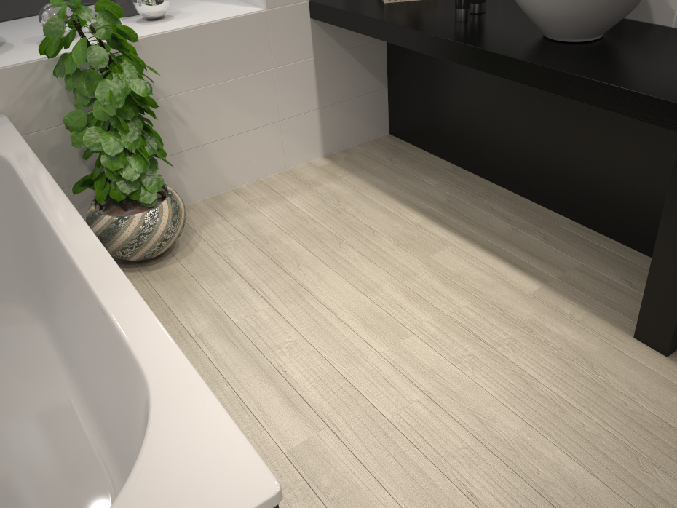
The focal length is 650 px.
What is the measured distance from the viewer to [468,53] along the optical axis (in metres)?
2.36

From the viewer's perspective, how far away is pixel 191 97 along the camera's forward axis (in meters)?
2.99

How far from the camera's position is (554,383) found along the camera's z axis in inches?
82.0

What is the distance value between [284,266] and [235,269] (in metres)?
0.21

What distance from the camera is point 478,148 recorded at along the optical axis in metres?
3.21

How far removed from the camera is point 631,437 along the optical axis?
1.89 meters

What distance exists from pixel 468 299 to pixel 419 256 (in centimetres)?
34

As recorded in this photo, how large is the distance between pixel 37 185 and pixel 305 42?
1666 mm

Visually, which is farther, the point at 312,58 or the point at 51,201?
the point at 312,58

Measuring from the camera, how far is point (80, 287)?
164cm

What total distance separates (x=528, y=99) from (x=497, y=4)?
442 millimetres

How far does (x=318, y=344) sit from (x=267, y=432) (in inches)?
16.2

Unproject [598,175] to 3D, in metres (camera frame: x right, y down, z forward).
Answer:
(1.08, -0.33, 2.67)

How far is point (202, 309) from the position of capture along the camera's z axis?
8.30 feet

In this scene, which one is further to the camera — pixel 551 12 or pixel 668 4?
pixel 668 4

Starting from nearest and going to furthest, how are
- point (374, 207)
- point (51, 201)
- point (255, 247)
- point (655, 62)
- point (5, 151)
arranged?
point (51, 201), point (655, 62), point (5, 151), point (255, 247), point (374, 207)

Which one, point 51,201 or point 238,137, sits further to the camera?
point 238,137

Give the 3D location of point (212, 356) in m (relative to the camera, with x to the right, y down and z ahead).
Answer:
(-0.44, 0.36, 2.30)

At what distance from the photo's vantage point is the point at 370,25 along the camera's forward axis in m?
2.79

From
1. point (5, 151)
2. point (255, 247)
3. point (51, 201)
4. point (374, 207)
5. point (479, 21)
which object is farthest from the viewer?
point (374, 207)

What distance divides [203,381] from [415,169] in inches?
92.6

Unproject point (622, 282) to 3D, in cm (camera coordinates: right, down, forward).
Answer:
(110, 11, 248)

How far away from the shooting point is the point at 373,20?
2760 mm
